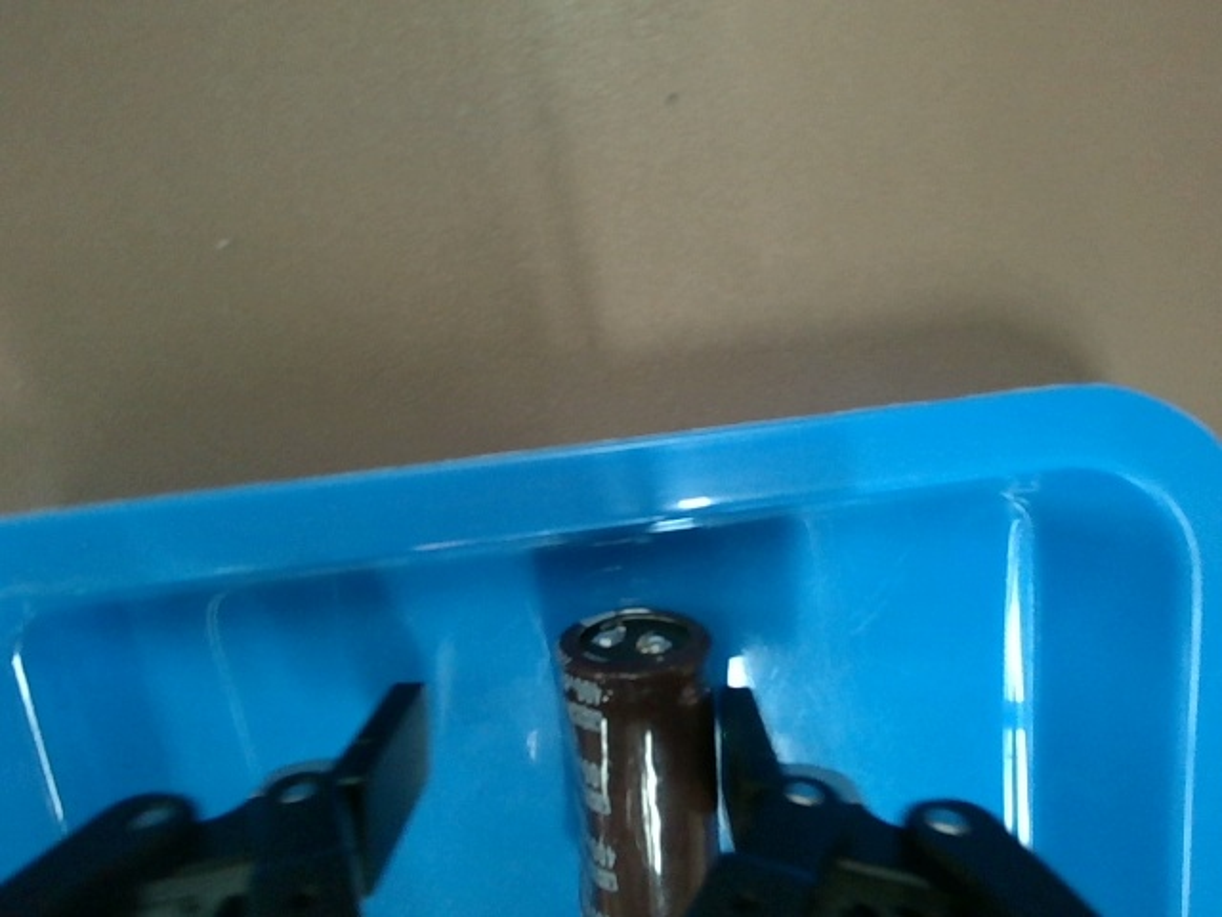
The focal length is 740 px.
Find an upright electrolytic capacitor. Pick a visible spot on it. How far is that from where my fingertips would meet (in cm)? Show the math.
Where the fingertips would meet: at (570, 746), depth ≈ 16.4 cm
Upright electrolytic capacitor: at (640, 755), depth ≈ 13.2 cm
Ahead = object depth - fingertip depth = 13.2 - 16.4 = -3.2 cm
Right of the fingertips ≈ 1.5 cm
Down from the fingertips ≈ -1.1 cm
Total distance = √(ahead² + right² + down²) = √((-3.2)² + 1.5² + (-1.1)²) = 3.7 cm
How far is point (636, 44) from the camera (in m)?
0.14
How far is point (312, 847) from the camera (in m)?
0.09
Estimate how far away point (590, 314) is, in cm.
14.6
